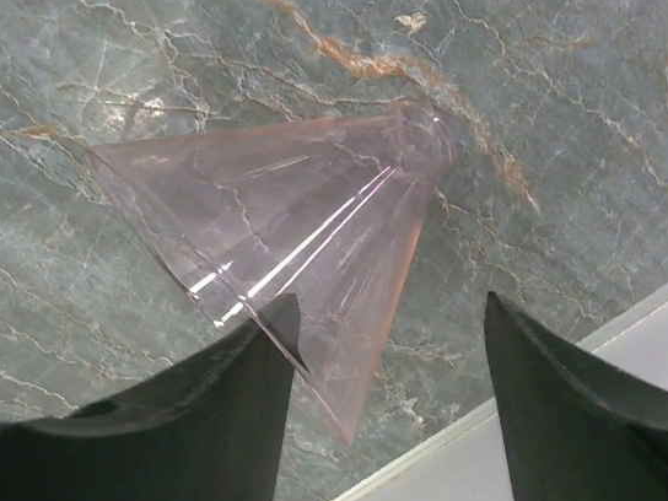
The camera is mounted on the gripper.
Along the camera's viewing axis, pixel (138, 161) is 198 mm out.
Along the camera's viewing axis, pixel (494, 119) is 214 mm out.
Along the camera's viewing axis, pixel (456, 20) is 196 mm out.
Along the camera's viewing axis, pixel (378, 275) is 230 mm out.
Along the camera's viewing axis, pixel (109, 50) is 183 mm out.
